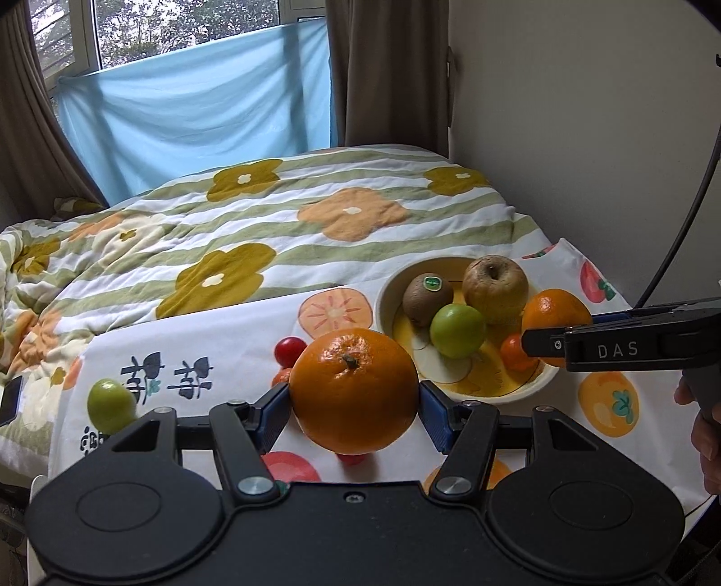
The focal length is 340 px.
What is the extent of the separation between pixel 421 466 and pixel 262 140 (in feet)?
5.03

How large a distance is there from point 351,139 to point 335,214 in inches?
27.96

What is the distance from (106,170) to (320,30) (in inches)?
46.51

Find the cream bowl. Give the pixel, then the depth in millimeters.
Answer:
(509, 395), 253 millimeters

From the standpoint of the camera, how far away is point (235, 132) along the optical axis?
4.293ft

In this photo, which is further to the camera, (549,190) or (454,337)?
(549,190)

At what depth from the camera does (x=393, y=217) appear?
33.98 inches

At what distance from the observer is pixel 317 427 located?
0.13m

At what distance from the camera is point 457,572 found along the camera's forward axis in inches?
1.55

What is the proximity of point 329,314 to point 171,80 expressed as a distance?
4.705ft

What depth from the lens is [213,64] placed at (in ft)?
3.47

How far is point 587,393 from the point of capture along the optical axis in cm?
28.0

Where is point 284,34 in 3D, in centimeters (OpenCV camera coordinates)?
(-30.5, -120.0, 105.9)

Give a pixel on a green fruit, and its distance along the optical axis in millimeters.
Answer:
[110,405], 245 millimeters

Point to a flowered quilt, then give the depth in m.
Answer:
(270, 225), 0.847 m

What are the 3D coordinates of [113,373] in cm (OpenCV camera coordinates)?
(-28.3, 7.2, 31.5)

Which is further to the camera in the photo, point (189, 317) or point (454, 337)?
point (189, 317)

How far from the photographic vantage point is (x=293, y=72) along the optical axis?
3.940 feet

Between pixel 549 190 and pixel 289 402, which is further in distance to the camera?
pixel 549 190

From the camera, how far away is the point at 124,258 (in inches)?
31.62
